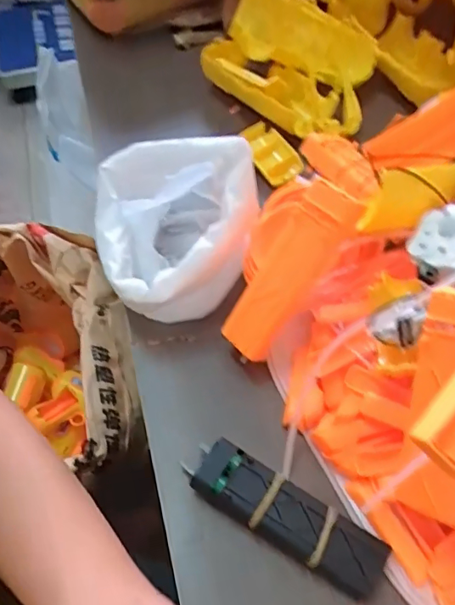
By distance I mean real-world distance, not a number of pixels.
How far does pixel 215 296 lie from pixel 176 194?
10.5 centimetres

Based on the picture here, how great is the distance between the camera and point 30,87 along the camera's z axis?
157.0cm

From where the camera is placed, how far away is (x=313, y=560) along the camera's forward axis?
0.253 meters

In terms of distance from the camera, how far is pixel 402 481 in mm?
252

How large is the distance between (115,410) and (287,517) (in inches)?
10.94

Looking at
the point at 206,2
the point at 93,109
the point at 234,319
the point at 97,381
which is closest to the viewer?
the point at 234,319

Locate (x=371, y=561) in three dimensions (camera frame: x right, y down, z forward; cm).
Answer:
(7.4, 13.4, 25.4)

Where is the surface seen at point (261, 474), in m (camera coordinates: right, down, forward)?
(0.018, 0.096, 0.274)

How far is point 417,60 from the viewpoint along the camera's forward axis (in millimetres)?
528

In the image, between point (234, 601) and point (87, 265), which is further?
point (87, 265)

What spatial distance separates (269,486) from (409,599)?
8.9cm

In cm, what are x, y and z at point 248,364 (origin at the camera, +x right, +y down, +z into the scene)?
(1.3, 4.2, 33.8)

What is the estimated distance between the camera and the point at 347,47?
53.9 centimetres

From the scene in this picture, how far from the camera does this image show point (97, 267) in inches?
25.18

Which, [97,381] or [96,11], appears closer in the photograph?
[97,381]

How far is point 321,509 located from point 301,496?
0.012 metres

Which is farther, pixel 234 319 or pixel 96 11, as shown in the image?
pixel 96 11

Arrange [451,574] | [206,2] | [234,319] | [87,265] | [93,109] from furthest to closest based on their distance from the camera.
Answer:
1. [93,109]
2. [87,265]
3. [206,2]
4. [234,319]
5. [451,574]

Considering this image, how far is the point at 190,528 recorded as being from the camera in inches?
10.88

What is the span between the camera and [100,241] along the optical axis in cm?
33.7

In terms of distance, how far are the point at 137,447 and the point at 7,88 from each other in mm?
1552

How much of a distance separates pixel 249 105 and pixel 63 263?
0.281 m

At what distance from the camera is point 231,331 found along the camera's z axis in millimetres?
323
